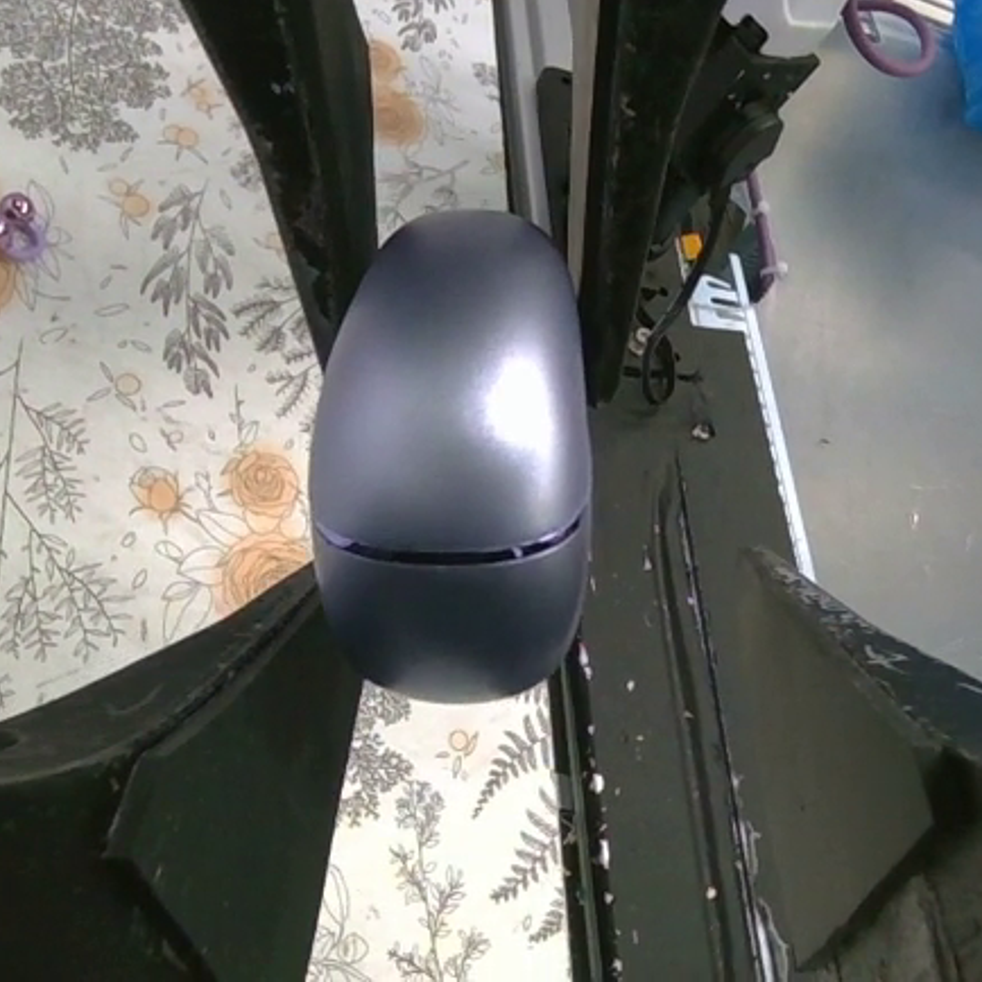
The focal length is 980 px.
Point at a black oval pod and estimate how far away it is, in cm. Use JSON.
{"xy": [449, 426], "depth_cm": 8.9}
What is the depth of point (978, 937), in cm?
6.1
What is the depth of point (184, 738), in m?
0.076
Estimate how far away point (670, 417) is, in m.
0.477
